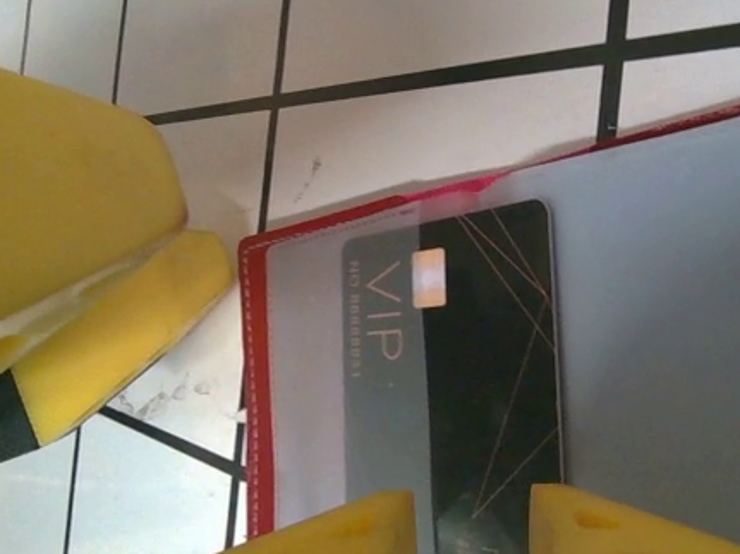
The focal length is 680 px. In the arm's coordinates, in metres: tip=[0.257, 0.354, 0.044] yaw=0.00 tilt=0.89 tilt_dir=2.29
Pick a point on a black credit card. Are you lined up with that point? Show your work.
Black credit card: at (447, 297)
Going straight down, the gripper lands at: (561, 501)
Offset right in the image ≈ -0.022 m
Offset up in the image ≈ 0.035 m
Image right, in the arm's axes = (cos(yaw), sin(yaw)) = (cos(0.00), sin(0.00)) = (1.000, 0.000)
Image up, in the arm's axes = (-sin(yaw), cos(yaw)) = (0.000, 1.000)
Move = offset right · image right + offset up · image up = -0.022 · (1.000, 0.000) + 0.035 · (0.000, 1.000) = (-0.022, 0.035) m
Target = tip + move = (0.257, 0.354) + (-0.022, 0.035) = (0.235, 0.389) m
Distance to move = √((-0.022)² + 0.035²) = 0.041 m
Lined up (within 0.02 m)? 0.041 ≥ 0.02, so no
